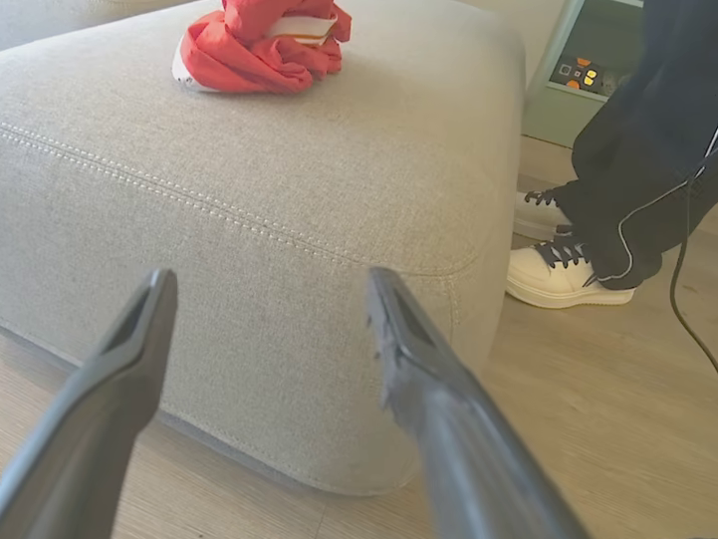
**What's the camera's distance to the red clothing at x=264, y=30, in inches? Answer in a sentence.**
Seen from the camera, the red clothing at x=264, y=30 lies at a depth of 15.4 inches.

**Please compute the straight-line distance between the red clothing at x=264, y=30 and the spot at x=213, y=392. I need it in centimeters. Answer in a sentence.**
The spot at x=213, y=392 lies at a distance from the red clothing at x=264, y=30 of about 30.8 centimeters.

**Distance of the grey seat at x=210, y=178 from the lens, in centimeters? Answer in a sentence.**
Looking through the camera, the grey seat at x=210, y=178 is about 34.3 centimeters away.

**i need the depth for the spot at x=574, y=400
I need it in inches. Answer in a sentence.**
The estimated depth of the spot at x=574, y=400 from the camera is 31.1 inches.

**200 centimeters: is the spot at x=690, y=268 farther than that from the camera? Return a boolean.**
false

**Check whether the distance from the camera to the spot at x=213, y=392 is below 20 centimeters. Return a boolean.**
false

